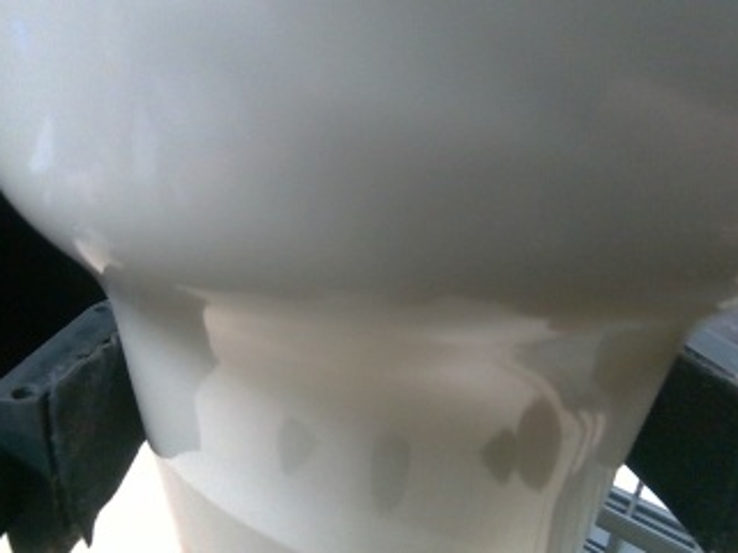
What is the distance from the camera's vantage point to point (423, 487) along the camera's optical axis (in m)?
0.062

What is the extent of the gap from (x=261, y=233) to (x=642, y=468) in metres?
0.075

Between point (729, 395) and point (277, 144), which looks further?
point (729, 395)

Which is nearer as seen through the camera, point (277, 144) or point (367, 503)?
point (277, 144)

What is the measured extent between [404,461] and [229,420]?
0.022m

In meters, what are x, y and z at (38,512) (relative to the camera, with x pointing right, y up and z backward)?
(-0.044, -0.031, -0.062)

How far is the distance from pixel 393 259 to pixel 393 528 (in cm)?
3.8

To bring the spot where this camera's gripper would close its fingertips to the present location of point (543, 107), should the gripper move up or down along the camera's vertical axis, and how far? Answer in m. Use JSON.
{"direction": "up", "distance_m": 0.020}

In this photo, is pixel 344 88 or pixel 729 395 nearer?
pixel 344 88

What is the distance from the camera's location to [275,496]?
64 mm

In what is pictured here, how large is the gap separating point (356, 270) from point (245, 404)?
24mm

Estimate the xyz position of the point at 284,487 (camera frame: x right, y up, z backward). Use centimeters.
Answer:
(-1.1, -2.7, -6.3)

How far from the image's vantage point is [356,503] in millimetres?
63

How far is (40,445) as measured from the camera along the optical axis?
5.9 centimetres

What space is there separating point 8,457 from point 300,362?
4.1 cm

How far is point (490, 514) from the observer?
0.218 ft

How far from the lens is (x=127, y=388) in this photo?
0.254 ft

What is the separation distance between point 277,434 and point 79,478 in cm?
3.1

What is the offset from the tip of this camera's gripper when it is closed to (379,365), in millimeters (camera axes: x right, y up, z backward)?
(2, -3, 58)

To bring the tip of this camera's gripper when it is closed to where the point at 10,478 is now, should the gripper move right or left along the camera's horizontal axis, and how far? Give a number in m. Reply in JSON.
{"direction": "left", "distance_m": 0.045}

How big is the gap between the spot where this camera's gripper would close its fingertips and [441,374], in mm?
58

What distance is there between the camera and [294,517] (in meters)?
0.065

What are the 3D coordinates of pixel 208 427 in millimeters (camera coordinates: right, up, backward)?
(-21, -19, -62)

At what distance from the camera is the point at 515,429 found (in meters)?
0.061

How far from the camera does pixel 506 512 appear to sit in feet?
0.220
